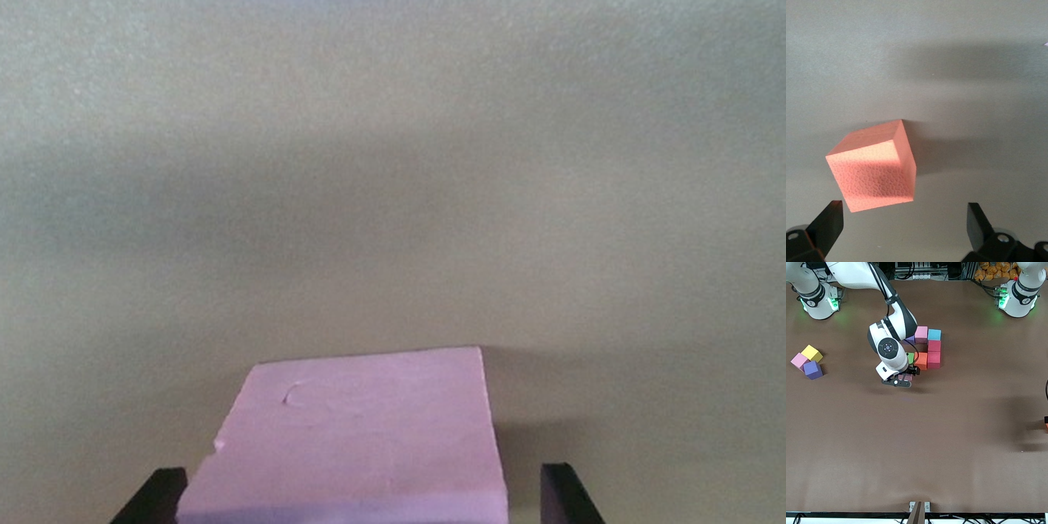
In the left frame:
Query: What's the straight-line gap from fingertip to the pink-lilac block located at <356, 480>? Answer in a sentence.
Result: The distance from the fingertips to the pink-lilac block located at <356, 480> is 48 mm.
